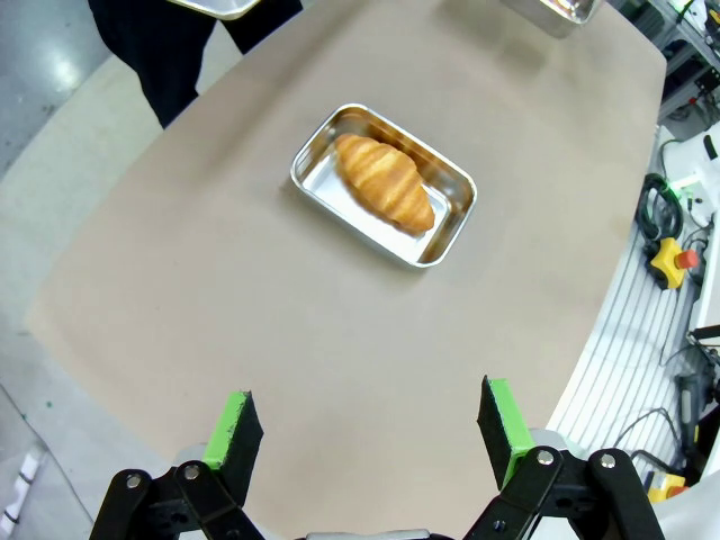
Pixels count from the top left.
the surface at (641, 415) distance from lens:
63.9 centimeters
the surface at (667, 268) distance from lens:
65.6 centimeters
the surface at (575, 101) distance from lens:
57.5 centimeters
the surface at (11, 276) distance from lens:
117.2 centimeters
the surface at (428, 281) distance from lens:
46.4 centimeters
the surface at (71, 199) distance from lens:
127.5 centimeters
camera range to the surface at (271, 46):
49.6 centimeters
